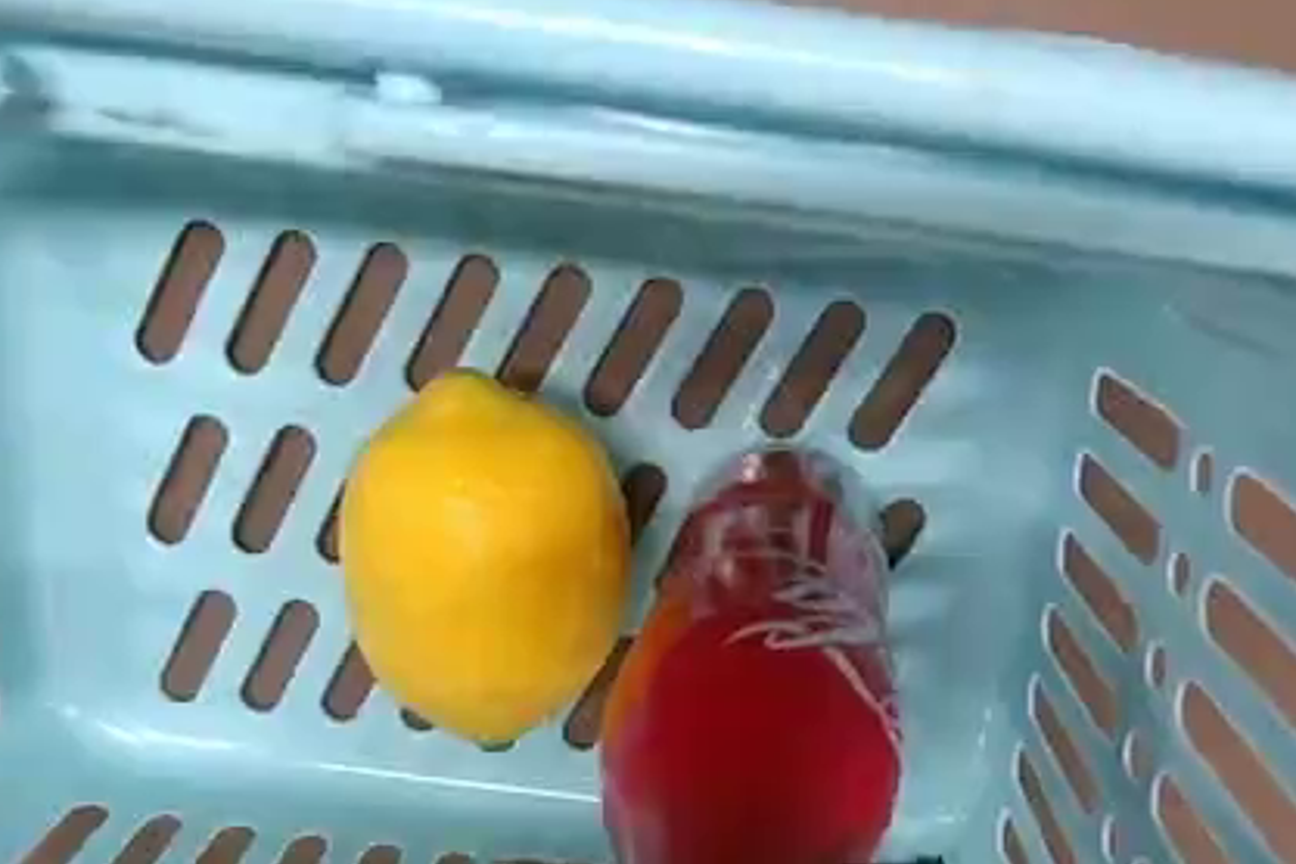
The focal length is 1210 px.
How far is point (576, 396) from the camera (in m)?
0.294
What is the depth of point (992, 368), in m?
0.289
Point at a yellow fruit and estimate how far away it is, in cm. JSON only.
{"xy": [486, 514], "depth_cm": 24.6}
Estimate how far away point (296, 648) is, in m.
0.319
